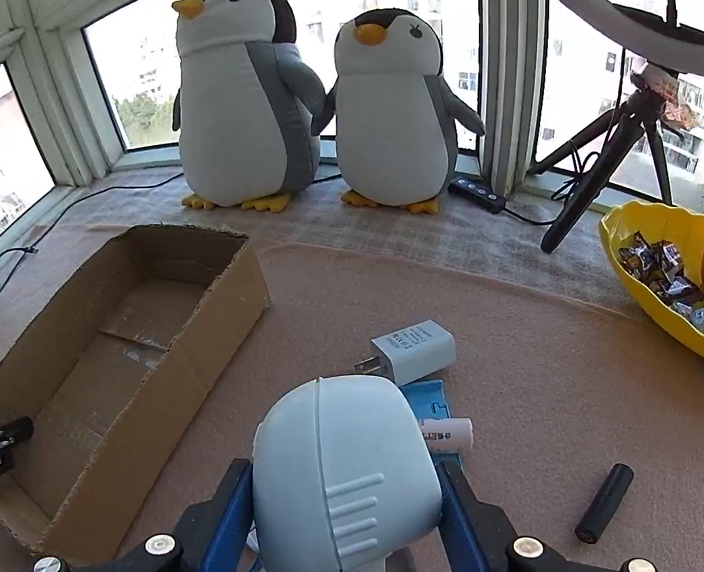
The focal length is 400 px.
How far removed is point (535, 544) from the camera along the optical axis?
0.067m

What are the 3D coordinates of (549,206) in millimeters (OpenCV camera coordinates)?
(222, -99, 415)

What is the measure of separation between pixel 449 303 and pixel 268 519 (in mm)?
250

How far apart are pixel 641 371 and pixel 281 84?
427mm

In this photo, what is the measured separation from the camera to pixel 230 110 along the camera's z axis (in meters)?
0.392

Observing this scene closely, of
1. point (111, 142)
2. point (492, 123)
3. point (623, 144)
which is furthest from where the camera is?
point (111, 142)

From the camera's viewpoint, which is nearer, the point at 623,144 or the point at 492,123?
the point at 623,144

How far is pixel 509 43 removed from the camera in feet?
1.049

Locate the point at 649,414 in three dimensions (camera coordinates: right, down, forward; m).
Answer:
(0.215, 0.080, 0.220)

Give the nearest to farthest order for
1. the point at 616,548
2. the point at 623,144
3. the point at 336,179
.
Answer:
the point at 616,548 < the point at 623,144 < the point at 336,179

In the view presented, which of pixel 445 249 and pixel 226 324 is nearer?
pixel 226 324

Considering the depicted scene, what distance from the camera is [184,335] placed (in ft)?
0.741

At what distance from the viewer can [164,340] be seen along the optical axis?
305 millimetres

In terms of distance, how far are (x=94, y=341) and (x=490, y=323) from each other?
1.133 ft

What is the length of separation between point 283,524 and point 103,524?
0.168 metres

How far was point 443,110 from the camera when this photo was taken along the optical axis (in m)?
0.355

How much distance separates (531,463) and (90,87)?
32.64 inches

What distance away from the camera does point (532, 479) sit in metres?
0.201

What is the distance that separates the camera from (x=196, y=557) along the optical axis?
63 mm

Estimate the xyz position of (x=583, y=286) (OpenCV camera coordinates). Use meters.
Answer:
(0.209, -0.008, 0.323)

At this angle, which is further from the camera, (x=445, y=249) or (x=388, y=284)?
(x=445, y=249)

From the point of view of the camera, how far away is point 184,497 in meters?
0.209

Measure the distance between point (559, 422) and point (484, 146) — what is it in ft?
1.041
